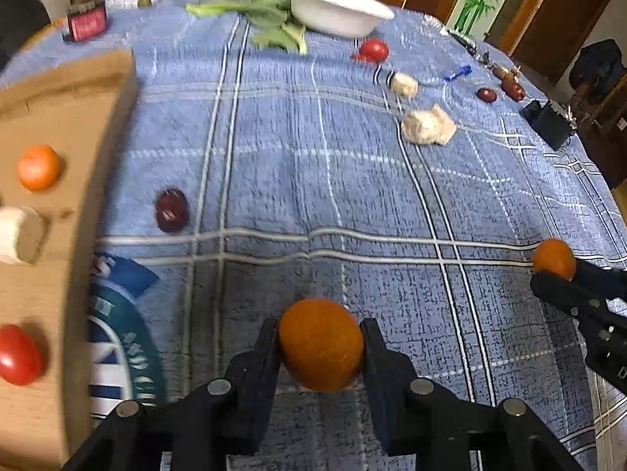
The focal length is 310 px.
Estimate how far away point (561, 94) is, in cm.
312.8
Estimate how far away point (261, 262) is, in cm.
16.3
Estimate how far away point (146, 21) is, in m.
0.30
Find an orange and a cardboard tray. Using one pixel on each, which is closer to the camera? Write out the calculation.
Orange: at (321, 344), depth ≈ 9.9 cm
Cardboard tray: at (84, 148), depth ≈ 17.3 cm
Compare the depths: 9.9 < 17.3
Closer: orange
